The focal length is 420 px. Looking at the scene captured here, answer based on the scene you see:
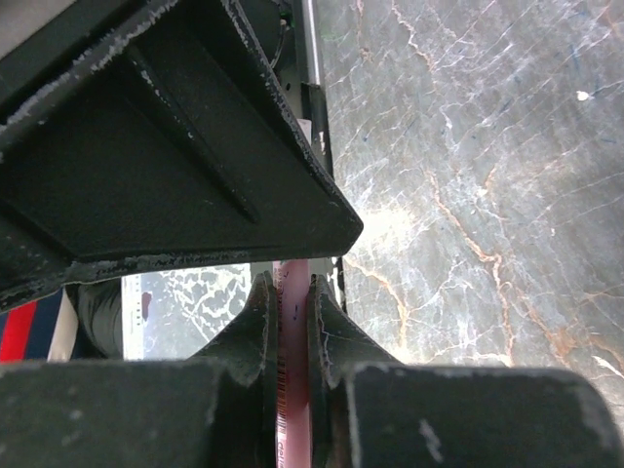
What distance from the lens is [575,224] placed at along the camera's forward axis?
18.1cm

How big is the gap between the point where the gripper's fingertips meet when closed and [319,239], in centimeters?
3.7

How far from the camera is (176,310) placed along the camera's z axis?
532 mm

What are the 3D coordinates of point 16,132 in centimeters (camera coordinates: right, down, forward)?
(-4.4, -1.5, 6.1)

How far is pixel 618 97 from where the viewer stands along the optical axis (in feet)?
0.558

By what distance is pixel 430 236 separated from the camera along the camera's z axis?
0.239m

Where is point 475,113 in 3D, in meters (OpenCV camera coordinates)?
(0.084, -0.062, 0.219)

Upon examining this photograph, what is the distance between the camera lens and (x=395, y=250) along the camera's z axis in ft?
0.847

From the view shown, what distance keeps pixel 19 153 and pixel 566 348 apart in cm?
20.5

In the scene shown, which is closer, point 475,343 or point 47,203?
point 47,203

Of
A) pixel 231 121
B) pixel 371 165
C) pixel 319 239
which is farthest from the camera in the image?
pixel 371 165

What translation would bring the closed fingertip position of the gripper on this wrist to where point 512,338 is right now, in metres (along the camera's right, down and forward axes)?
(0.100, 0.032, 0.052)

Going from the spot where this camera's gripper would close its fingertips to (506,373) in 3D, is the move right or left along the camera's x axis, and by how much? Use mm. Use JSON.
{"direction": "right", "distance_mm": 21}

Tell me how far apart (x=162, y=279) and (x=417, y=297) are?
1.407 feet

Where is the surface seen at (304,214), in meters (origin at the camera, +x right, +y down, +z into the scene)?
(-0.002, -0.005, 0.113)

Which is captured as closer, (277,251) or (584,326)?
(277,251)

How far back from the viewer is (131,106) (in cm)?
7.9

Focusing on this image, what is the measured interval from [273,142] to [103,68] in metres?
0.043

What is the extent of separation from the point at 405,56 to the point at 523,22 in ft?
0.232

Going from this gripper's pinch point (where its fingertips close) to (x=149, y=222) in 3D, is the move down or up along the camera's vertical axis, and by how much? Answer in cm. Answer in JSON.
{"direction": "up", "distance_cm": 2.0}

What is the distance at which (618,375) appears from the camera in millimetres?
168

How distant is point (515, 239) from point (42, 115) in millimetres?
196

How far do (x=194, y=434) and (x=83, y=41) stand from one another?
0.062m

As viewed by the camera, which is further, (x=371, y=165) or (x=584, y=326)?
(x=371, y=165)

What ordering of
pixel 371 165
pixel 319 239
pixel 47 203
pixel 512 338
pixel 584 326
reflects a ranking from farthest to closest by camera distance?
pixel 371 165 > pixel 512 338 > pixel 584 326 > pixel 319 239 > pixel 47 203

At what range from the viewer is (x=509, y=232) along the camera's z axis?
0.203 m

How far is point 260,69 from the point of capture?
0.092 meters
